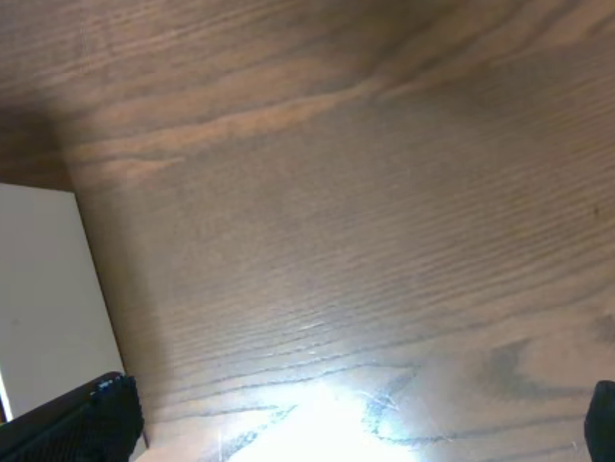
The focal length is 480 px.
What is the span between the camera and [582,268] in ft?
0.963

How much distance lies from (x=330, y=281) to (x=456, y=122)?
0.135 meters

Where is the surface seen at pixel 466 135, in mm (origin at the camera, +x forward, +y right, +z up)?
(306, 106, 63)

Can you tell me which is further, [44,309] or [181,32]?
[181,32]

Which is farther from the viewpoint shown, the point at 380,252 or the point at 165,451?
the point at 165,451

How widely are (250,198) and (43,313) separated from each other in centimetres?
13.7

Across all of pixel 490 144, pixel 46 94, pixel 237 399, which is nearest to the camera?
pixel 490 144

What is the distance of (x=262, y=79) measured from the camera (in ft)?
1.073

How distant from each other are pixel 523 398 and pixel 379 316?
0.110m

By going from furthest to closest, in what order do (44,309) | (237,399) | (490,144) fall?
(237,399) > (490,144) > (44,309)

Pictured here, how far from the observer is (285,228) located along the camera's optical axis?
0.323m

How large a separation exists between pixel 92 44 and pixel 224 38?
93mm

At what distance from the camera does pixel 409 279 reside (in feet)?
1.018

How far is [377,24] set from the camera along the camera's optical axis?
1.036 ft

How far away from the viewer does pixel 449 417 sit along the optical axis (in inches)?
12.03

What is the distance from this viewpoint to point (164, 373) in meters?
0.335

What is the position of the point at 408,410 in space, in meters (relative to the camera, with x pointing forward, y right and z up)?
(0.310, 0.068, -0.120)

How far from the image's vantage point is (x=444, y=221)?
1.009ft

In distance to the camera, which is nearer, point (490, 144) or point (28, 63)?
point (490, 144)

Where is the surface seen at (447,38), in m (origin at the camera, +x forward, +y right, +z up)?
(0.309, 0.094, 0.128)

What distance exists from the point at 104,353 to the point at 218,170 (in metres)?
0.141

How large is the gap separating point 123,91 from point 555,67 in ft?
0.959

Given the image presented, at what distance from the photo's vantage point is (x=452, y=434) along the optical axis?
1.001 feet
